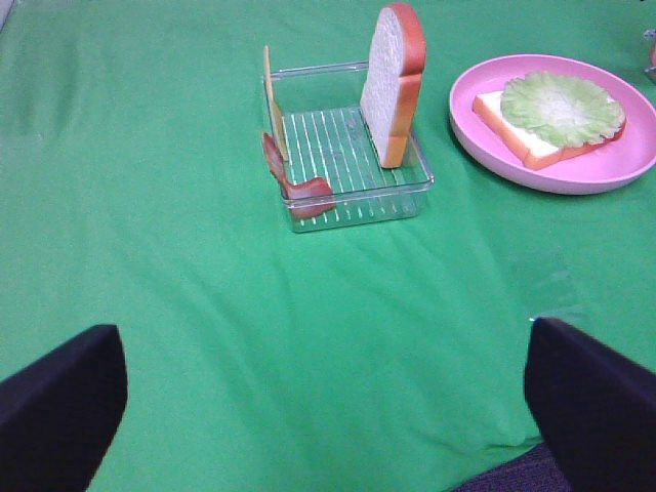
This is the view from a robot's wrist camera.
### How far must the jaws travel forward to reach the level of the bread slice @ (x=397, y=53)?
36.4 cm

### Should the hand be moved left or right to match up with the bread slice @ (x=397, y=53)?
right

